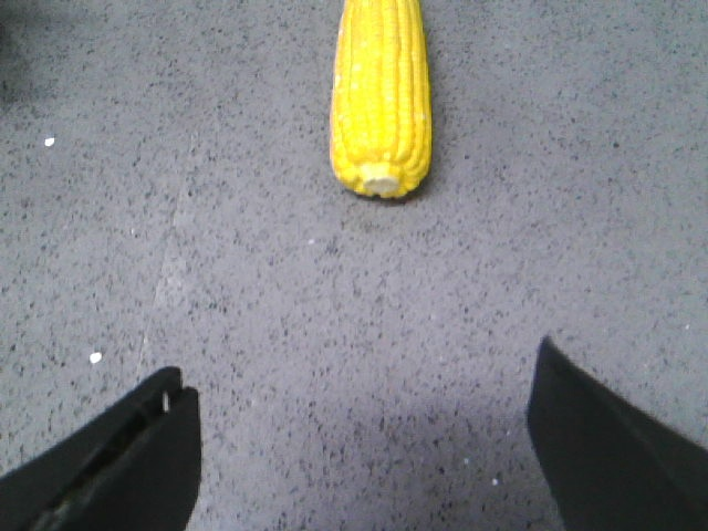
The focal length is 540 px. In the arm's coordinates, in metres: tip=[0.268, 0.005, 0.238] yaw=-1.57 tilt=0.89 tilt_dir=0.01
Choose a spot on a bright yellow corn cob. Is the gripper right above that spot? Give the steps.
Bright yellow corn cob: at (382, 95)
Spot straight below the gripper: (371, 486)
Error right in the image ≈ 0.011 m
Error up in the image ≈ 0.169 m
Image right, in the arm's axes = (cos(yaw), sin(yaw)) = (cos(-1.57), sin(-1.57)) = (0.001, -1.000)
Image up, in the arm's axes = (-sin(yaw), cos(yaw)) = (1.000, 0.001)
Move = error right * image right + error up * image up = 0.011 * (0.001, -1.000) + 0.169 * (1.000, 0.001) = (0.169, -0.011) m
Goal = tip + move = (0.268, 0.005) + (0.169, -0.011) = (0.437, -0.006) m
Distance to move = sqrt(0.169^2 + (-0.011)^2) = 0.169 m
Lined up (within 0.02 m)? 0.169 >= 0.02, so no
